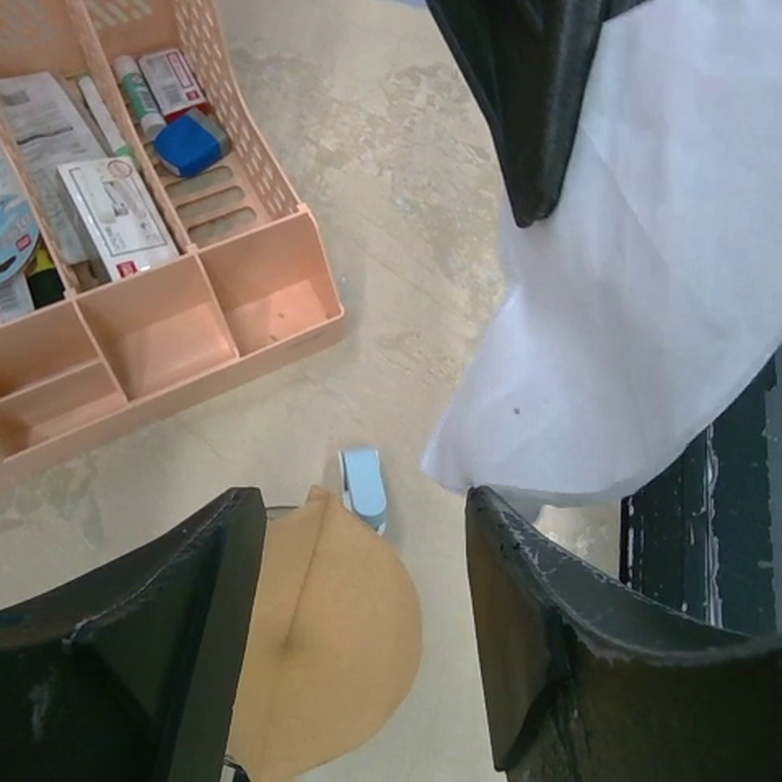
The sideways correction needed to align the end effector with the organiser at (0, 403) is 23.5cm to the left.
In the pointing direction, the distance still to close between the jaws and the organiser is 18.0cm.
